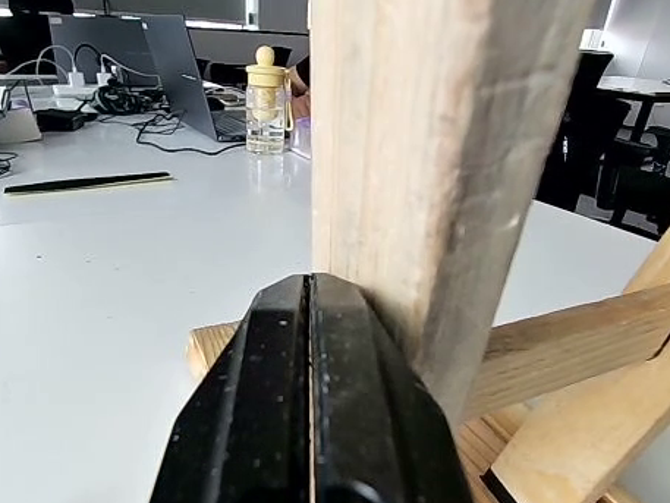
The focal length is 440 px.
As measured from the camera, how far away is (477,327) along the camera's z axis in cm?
9.2

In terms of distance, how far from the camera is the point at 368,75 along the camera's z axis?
0.079m

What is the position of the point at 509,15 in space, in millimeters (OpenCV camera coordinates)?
(24, -33, 65)

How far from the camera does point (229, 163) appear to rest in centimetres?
77.6

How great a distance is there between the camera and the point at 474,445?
23.2 cm

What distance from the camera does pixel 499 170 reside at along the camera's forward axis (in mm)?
75

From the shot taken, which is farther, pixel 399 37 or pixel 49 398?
pixel 49 398

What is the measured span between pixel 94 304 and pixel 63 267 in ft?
0.262

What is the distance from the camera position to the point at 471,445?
23.2cm

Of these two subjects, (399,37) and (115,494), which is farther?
(115,494)

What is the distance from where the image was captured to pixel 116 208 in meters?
0.547

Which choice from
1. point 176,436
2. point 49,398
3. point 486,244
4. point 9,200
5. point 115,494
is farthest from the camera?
point 9,200

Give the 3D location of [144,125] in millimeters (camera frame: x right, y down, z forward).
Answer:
(-432, -286, 979)

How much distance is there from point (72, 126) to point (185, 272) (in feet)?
2.266

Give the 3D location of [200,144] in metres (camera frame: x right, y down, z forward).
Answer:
(-0.271, -0.215, 0.876)

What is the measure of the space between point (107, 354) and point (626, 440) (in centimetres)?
29.7

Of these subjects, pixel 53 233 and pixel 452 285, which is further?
pixel 53 233

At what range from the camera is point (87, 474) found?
0.718ft

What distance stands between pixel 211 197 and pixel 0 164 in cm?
35.0

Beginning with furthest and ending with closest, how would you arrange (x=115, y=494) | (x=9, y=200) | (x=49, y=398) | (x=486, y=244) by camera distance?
(x=9, y=200), (x=49, y=398), (x=115, y=494), (x=486, y=244)

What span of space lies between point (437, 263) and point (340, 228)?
0.084 ft

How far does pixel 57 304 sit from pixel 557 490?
0.361 metres

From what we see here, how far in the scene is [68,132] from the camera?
2.917ft
